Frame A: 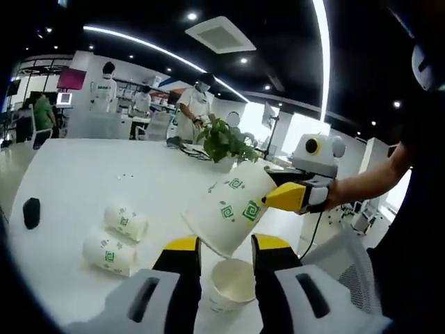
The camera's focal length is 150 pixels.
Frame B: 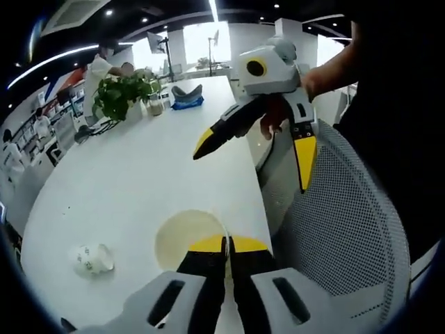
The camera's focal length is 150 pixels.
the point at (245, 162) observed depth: 37.9 cm.
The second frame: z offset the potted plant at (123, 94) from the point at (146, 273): 33.3 cm.
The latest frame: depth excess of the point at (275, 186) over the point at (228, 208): 4.3 cm.
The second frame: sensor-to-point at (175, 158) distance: 40.8 cm.
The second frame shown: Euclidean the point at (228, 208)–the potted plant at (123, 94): 68.6 cm.
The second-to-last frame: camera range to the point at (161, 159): 78.5 cm.
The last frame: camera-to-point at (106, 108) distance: 52.6 cm.
